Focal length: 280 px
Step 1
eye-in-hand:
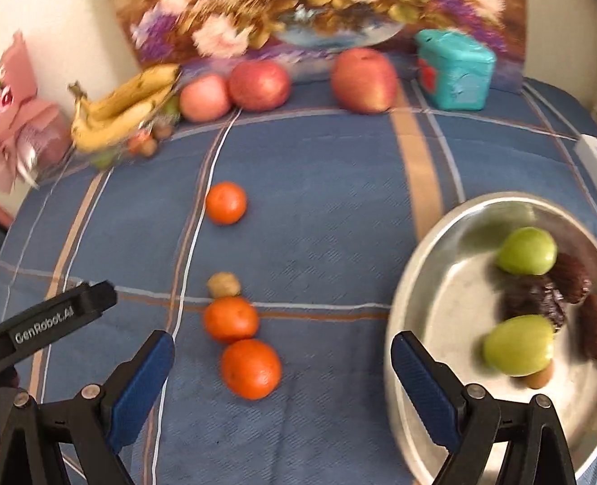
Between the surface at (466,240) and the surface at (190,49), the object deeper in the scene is the surface at (190,49).
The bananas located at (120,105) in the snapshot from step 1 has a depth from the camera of 290 mm.
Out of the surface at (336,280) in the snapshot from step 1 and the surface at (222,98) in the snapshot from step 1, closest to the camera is the surface at (336,280) in the snapshot from step 1.
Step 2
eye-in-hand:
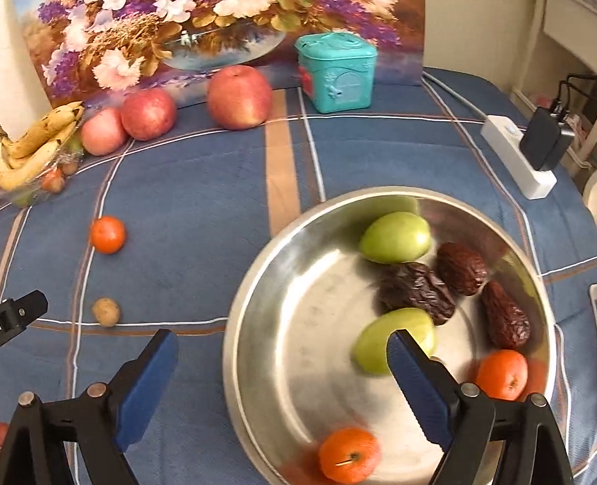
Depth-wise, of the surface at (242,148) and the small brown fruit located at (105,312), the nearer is the small brown fruit located at (105,312).
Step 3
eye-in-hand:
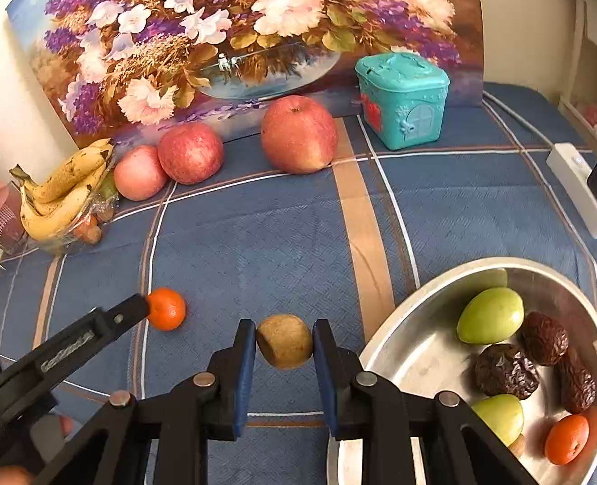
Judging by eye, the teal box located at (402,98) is 207 mm from the camera.
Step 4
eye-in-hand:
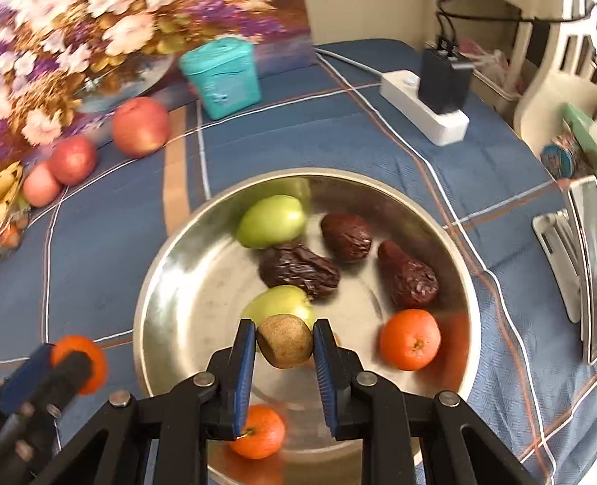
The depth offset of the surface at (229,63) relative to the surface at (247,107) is -61 mm.
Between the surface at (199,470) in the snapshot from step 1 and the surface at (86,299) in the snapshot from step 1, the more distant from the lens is the surface at (199,470) in the snapshot from step 1.
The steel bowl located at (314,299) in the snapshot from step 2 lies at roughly 187 mm from the camera.
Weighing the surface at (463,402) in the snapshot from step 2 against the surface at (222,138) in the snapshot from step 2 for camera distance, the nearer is the surface at (463,402) in the snapshot from step 2.
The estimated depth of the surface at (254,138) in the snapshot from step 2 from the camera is 273 mm.
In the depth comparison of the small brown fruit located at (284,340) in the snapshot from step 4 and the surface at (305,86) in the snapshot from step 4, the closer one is the small brown fruit located at (284,340) in the snapshot from step 4.
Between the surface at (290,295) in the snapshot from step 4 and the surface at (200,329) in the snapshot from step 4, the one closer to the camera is the surface at (290,295) in the snapshot from step 4.
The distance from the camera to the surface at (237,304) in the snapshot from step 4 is 195 mm.
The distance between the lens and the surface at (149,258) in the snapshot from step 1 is 238 mm.
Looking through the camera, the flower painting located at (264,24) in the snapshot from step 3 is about 221 mm away.
